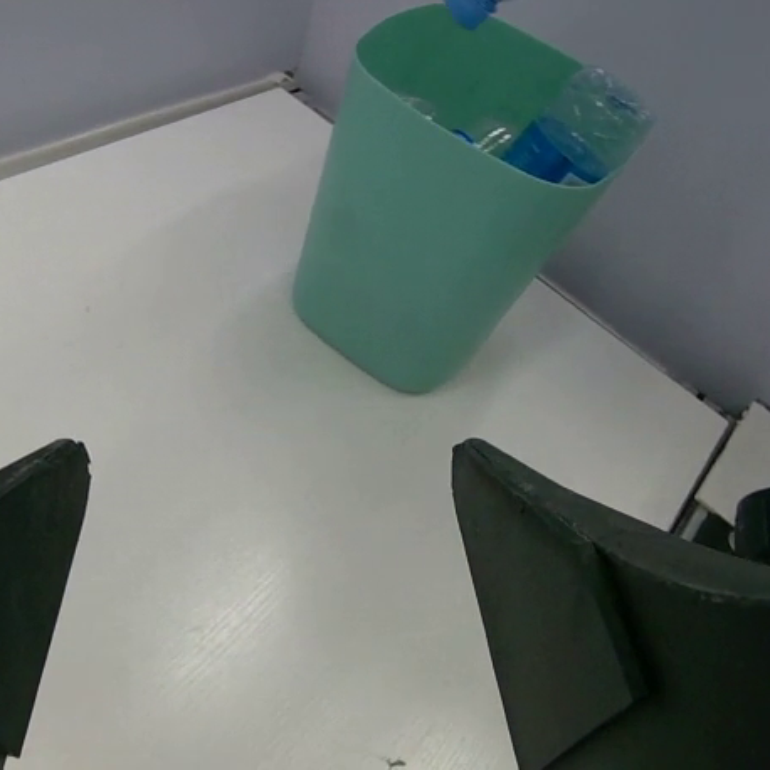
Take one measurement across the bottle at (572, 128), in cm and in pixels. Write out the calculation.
Physical size ≈ 6.1 cm
Opposite edges: (548, 107), (616, 168)
Size in the image = sqrt((616 - 548)^2 + (168 - 107)^2) = 91 px
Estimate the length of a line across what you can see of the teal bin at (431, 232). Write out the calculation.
Physical size ≈ 31.7 cm
Opposite edges: (312, 328), (540, 42)
Size in the image = sqrt((540 - 312)^2 + (328 - 42)^2) = 366 px
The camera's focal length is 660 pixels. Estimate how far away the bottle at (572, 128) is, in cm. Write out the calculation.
Depth = focal length * physical size / size in the image = 660 * 6.1 / 91 = 44.2 cm
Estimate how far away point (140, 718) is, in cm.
40.6
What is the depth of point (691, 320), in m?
0.738
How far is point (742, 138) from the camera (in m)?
0.628
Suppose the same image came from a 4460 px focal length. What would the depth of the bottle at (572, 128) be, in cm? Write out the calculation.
Depth = focal length * physical size / size in the image = 4460 * 6.1 / 91 = 299.0 cm
